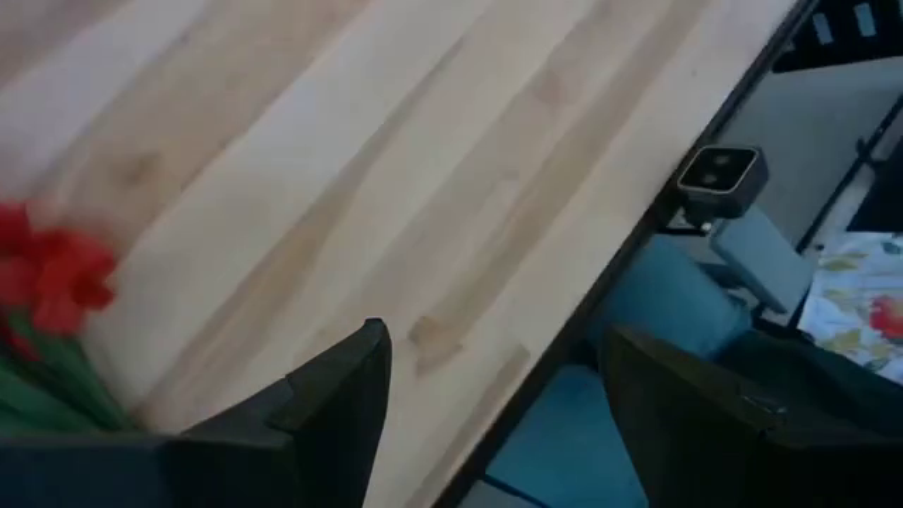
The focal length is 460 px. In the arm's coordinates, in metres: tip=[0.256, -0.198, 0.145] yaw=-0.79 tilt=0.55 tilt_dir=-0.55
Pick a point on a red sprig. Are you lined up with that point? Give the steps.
Red sprig: pixel (41, 280)
Spot straight below the gripper: (328, 239)
Offset right in the image ≈ -0.113 m
Offset up in the image ≈ -0.003 m
Image right, in the arm's axes = (cos(yaw), sin(yaw)) = (cos(-0.79), sin(-0.79)) = (0.704, -0.710)
Image up, in the arm's axes = (-sin(yaw), cos(yaw)) = (0.710, 0.704)
Move = offset right × image right + offset up × image up = -0.113 × (0.704, -0.710) + (-0.003) × (0.710, 0.704) = (-0.082, 0.078) m
New position = tip + move = (0.256, -0.198) + (-0.082, 0.078) = (0.174, -0.120) m
Length of the move = √((-0.082)² + 0.078²) = 0.113 m
Lined up (within 0.02 m)? 0.113 ≥ 0.02, so no
